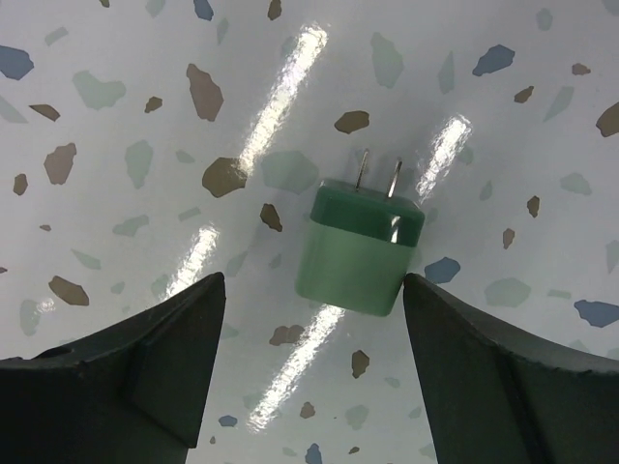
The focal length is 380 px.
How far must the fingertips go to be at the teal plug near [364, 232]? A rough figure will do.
3 cm
